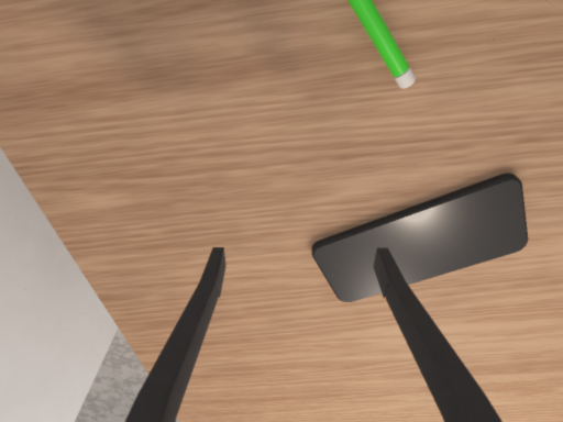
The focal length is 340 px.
Prompt: How far is it from the pen @ 383,41 over to the spot at pixel 517,299?
Response: Approx. 0.278 meters.

Prompt: How far back from the lens is the spot at pixel 386,157?
Response: Approx. 0.239 meters.

Prompt: Find the depth of the phone @ 428,237.
Response: Approx. 0.269 meters.

Prompt: distance camera the spot at pixel 51,382
Response: Approx. 0.533 meters.

Prompt: Camera distance of the pen @ 383,41?
Response: Approx. 0.187 meters.

Prompt: Seen from the camera, which is farther off, the spot at pixel 243,79 or the spot at pixel 517,299?
Response: The spot at pixel 517,299.

